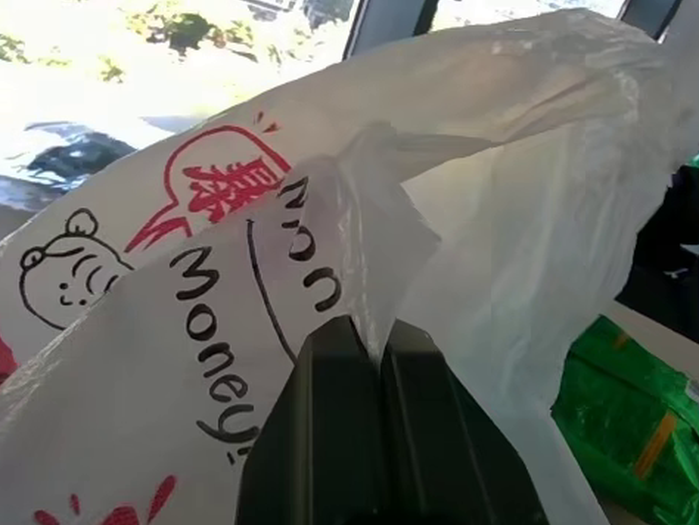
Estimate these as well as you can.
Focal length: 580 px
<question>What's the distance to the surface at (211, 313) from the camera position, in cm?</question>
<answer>11.4</answer>
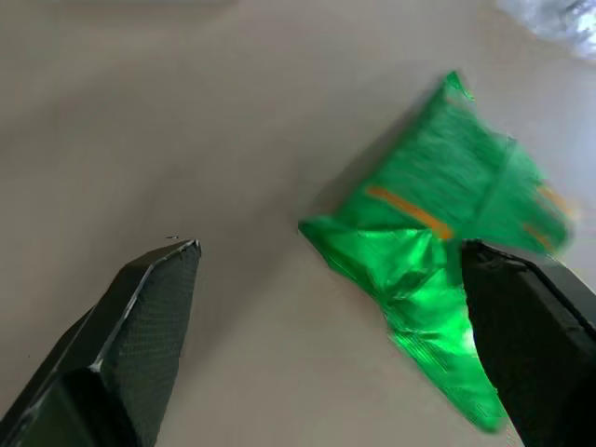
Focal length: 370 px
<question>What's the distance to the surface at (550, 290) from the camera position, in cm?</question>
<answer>6.8</answer>
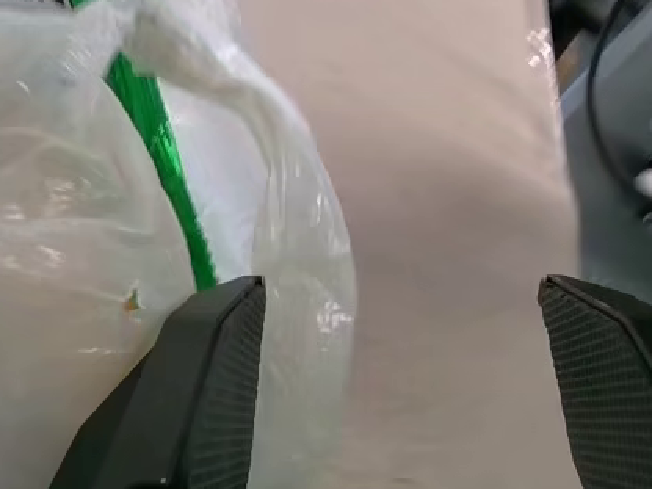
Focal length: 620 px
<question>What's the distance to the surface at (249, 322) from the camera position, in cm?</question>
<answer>9.1</answer>
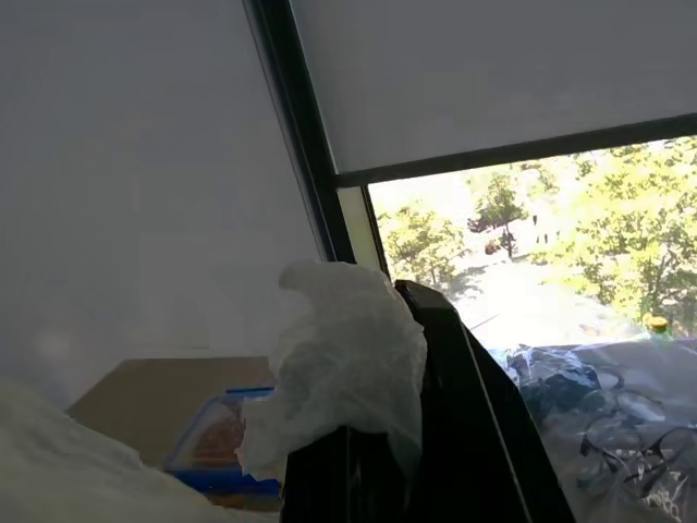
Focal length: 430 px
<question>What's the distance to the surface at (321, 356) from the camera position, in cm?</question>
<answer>7.1</answer>
